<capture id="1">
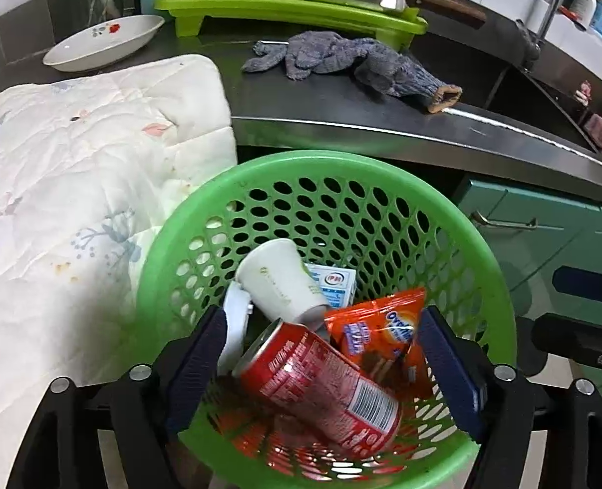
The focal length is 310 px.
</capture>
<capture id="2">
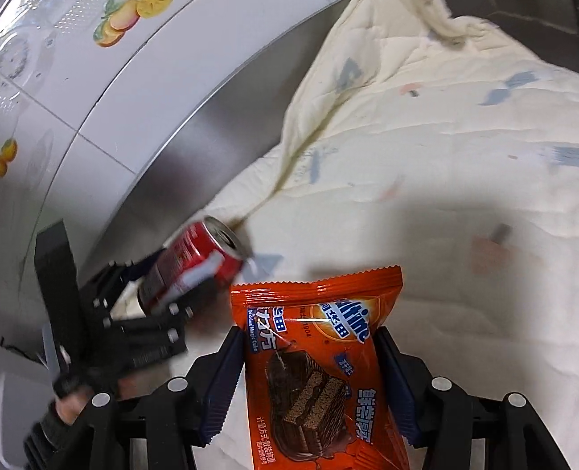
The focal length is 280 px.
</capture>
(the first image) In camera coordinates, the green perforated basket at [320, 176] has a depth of 27.2 cm.
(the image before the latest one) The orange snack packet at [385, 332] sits 22.5 cm from the camera.
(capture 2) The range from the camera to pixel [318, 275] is 20.1 cm.
